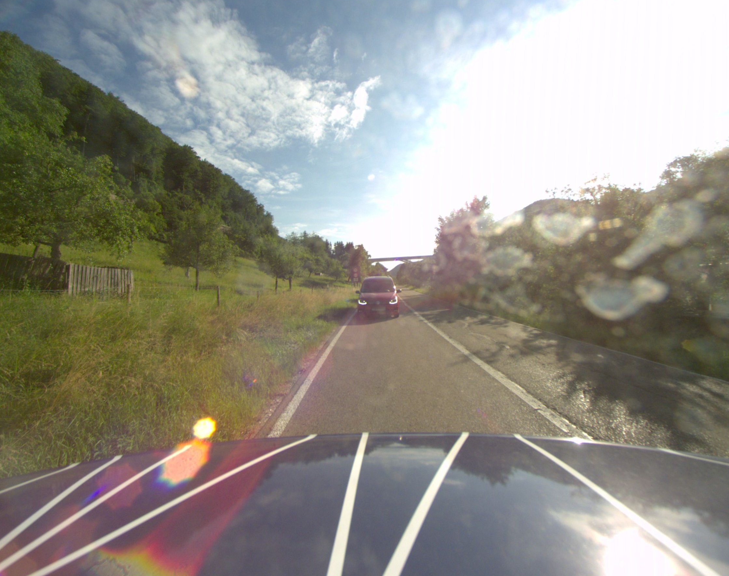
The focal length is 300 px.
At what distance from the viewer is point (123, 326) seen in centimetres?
596

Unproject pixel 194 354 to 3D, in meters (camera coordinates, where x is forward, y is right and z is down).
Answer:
(5.15, -2.94, 1.16)

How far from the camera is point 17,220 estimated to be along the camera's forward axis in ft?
25.5

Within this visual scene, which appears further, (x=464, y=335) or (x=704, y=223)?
(x=704, y=223)

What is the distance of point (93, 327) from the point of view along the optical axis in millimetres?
4828

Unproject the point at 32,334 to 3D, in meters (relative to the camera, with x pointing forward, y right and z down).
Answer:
(4.93, -5.48, 0.76)

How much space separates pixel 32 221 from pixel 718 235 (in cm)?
2445

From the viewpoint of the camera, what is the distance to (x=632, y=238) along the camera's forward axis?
9.30m

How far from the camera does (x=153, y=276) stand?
73.1 feet

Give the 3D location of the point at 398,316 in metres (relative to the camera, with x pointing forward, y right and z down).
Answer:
(13.55, 1.57, 1.30)

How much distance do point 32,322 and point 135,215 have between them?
19.4 feet

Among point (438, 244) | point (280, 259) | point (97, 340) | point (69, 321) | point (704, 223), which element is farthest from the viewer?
point (438, 244)

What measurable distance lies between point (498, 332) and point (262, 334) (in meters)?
6.91

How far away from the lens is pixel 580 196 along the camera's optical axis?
16573mm

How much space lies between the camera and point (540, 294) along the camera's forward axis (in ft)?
55.8

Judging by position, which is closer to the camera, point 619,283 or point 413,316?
point 619,283

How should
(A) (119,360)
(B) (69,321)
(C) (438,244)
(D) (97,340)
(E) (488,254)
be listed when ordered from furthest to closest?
(C) (438,244), (E) (488,254), (B) (69,321), (D) (97,340), (A) (119,360)

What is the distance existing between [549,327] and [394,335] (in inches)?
189

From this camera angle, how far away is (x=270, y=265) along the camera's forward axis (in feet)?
83.6

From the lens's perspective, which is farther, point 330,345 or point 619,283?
point 619,283

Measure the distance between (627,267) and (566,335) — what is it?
11.2 feet

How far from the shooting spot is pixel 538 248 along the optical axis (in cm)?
1825

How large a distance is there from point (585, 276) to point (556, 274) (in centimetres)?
192
